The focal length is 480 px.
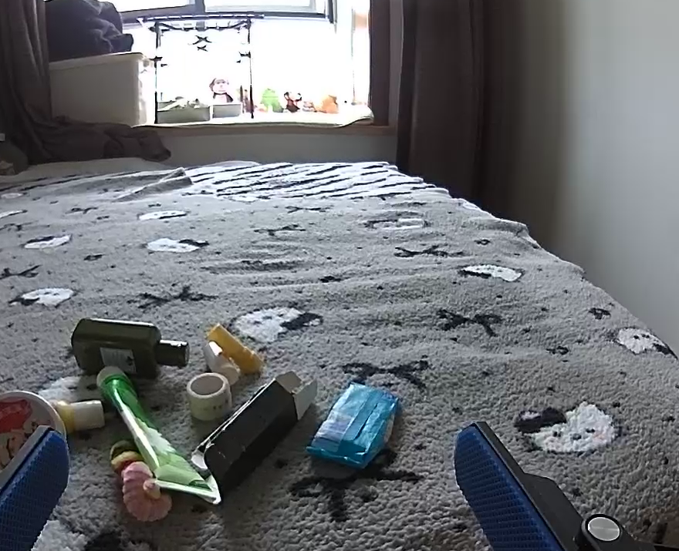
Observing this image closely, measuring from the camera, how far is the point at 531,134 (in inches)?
68.84

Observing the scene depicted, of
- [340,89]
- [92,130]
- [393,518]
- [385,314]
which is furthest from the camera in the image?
[340,89]

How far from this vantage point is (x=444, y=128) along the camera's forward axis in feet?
5.860

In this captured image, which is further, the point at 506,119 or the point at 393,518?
the point at 506,119

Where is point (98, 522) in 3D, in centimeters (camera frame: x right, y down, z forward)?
(-14.3, 15.3, 23.6)

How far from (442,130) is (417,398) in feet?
5.218

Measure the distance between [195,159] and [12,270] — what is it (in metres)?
1.234

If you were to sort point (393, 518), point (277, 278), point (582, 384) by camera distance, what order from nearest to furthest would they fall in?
point (393, 518)
point (582, 384)
point (277, 278)

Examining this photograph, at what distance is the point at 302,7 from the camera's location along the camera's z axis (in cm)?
231.2

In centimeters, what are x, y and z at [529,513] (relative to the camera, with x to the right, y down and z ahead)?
(3.9, 4.5, 8.0)

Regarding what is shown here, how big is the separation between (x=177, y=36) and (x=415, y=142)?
1.243 m

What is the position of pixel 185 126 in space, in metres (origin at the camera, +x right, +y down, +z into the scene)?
(-0.580, -0.587, 1.716)

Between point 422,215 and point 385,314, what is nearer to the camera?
point 385,314

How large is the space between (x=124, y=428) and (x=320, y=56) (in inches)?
96.71

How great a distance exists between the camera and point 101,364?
384 mm

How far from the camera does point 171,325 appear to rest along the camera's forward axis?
1.599 feet

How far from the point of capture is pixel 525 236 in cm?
84.1

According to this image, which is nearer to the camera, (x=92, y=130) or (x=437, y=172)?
(x=92, y=130)

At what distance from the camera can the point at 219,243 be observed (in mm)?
732

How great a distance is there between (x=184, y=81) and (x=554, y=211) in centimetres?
165.1

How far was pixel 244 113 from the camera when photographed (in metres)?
2.148

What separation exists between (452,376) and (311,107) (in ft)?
7.547

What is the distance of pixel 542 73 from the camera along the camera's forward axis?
1628mm
